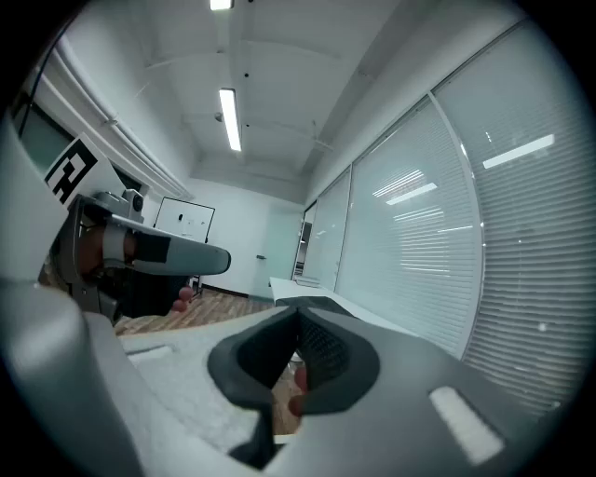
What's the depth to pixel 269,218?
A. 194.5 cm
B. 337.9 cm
B.
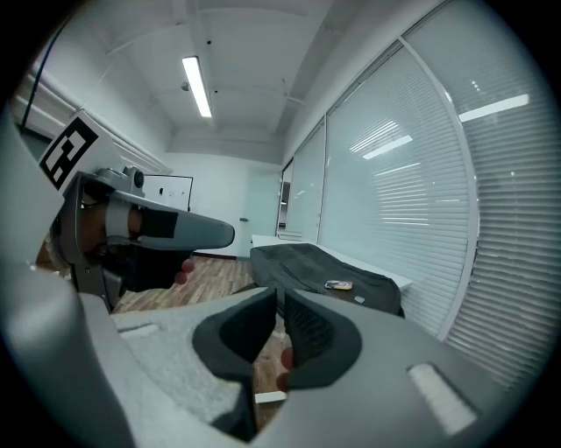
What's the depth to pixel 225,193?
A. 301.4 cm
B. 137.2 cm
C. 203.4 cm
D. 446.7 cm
A.
